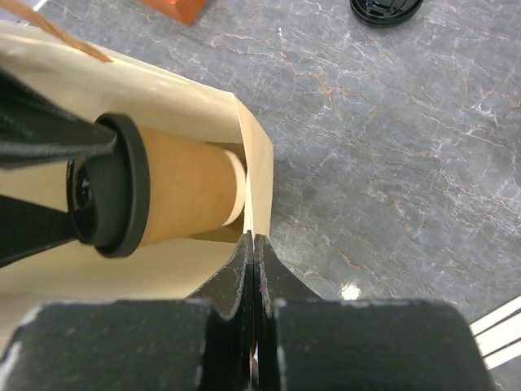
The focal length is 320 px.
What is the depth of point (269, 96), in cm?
43.1
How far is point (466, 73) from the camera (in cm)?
37.8
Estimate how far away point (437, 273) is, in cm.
35.8
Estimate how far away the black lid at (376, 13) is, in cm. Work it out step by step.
Physical span ~ 6.9 cm
Edges: (354, 13), (413, 13)
Span in the image = 413 - 354 = 59 px
Depth = focal length * physical span / span in the image = 320 * 6.9 / 59 = 37.4 cm
